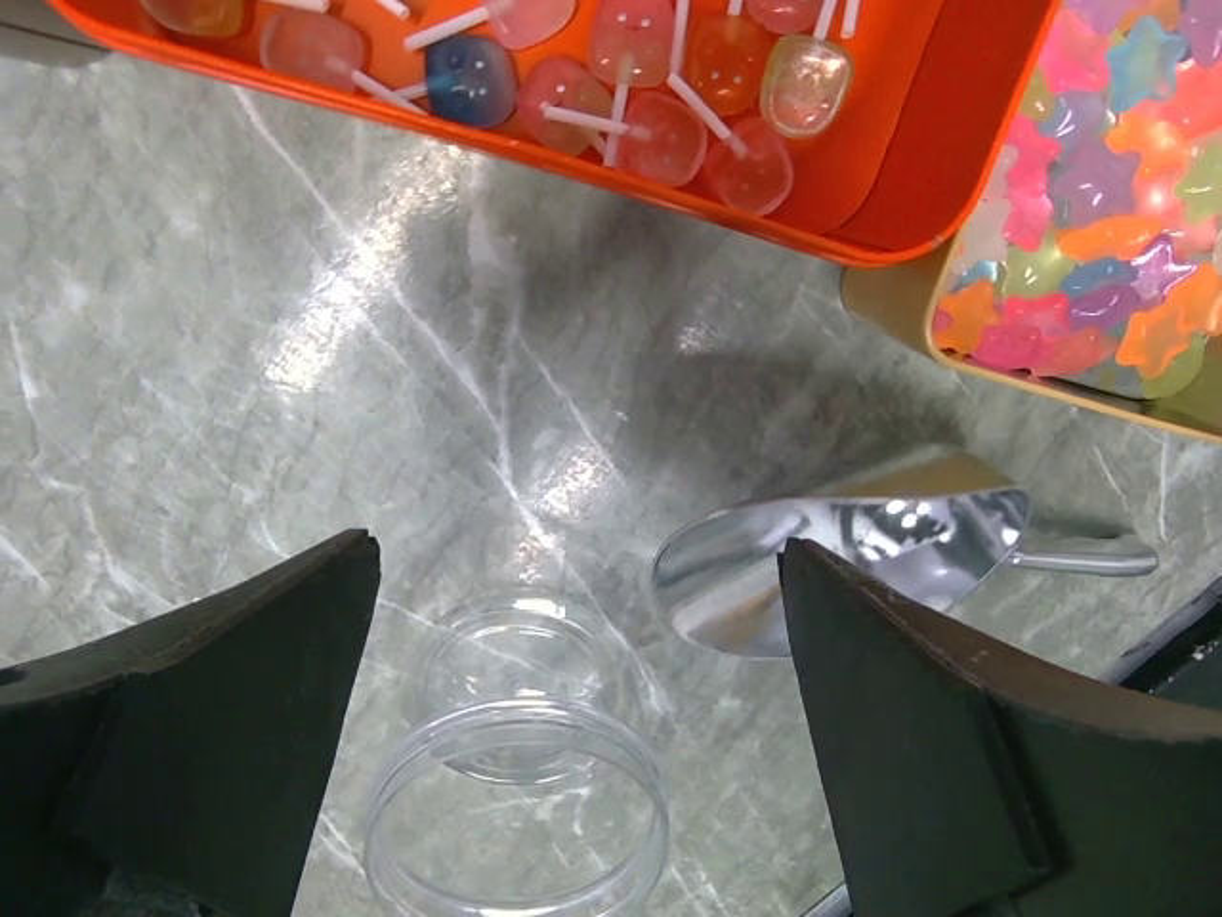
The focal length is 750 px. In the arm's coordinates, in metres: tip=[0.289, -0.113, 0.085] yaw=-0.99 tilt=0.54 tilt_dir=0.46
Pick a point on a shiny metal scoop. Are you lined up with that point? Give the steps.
Shiny metal scoop: pixel (930, 520)
Going straight down, the gripper lands at: (572, 434)
Gap right in the picture: about 0.094 m
Gap up in the picture: about -0.014 m
Picture right, in the arm's axes = (cos(yaw), sin(yaw)) = (cos(-0.99), sin(-0.99)) = (0.549, -0.836)
Picture up, in the arm's axes = (-sin(yaw), cos(yaw)) = (0.836, 0.549)
Move = gap right * picture right + gap up * picture up = 0.094 * (0.549, -0.836) + (-0.014) * (0.836, 0.549) = (0.040, -0.086) m
New position = tip + move = (0.289, -0.113) + (0.040, -0.086) = (0.329, -0.199) m
Length of the move = sqrt(0.040^2 + (-0.086)^2) = 0.095 m
Lined up (within 0.02 m)? 0.095 >= 0.02, so no
